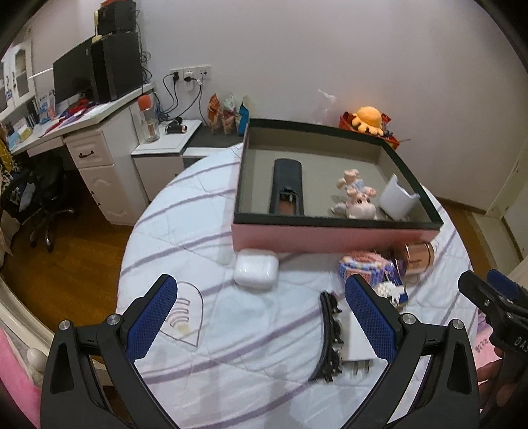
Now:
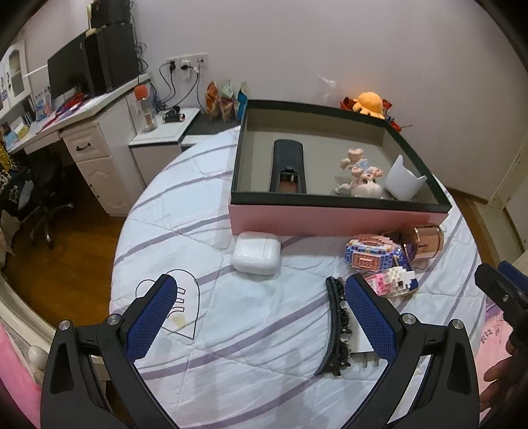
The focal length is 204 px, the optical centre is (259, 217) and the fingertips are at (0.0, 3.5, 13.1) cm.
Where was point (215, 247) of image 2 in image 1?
[217, 263]
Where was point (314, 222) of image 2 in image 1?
[311, 241]
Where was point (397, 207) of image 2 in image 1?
[390, 226]
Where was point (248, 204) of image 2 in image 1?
[249, 223]
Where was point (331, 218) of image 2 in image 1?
[326, 237]
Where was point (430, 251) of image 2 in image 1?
[421, 267]
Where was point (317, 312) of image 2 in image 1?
[312, 323]
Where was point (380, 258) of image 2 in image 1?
[371, 275]
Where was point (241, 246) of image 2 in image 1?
[242, 261]
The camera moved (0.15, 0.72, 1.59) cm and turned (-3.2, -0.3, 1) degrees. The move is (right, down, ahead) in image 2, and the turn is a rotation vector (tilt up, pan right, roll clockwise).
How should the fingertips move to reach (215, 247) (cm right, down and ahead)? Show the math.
In image 1: (217, 263)
Lens distortion: small
With the camera's turn undone = (217, 263) rotated by (3.2, 0.3, -1) degrees = (219, 252)
Disparity in y = 252 - 247 = 5 px, too small to triangulate
Depth: about 19.8 cm
Right of the camera: about -4.3 cm
Down from the camera: about 3.1 cm
Offset = (right, down, depth) - fingertips = (-4.3, 3.1, 19.8) - (0.0, 3.5, 13.1) = (-4.3, -0.4, 6.7) cm
Would the fingertips close on that exact spot? no
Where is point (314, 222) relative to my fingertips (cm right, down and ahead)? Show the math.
In image 1: (311, 241)
Lens distortion: small
With the camera's turn undone = (311, 241) rotated by (3.2, 0.3, -1) degrees = (312, 229)
Disparity in y = 229 - 222 = 7 px, too small to triangulate
Depth: about 19.5 cm
Right of the camera: about 5.5 cm
Down from the camera: about 0.6 cm
Offset = (right, down, depth) - fingertips = (5.5, 0.6, 19.5) - (0.0, 3.5, 13.1) = (5.5, -2.9, 6.4) cm
Would the fingertips close on that exact spot? no
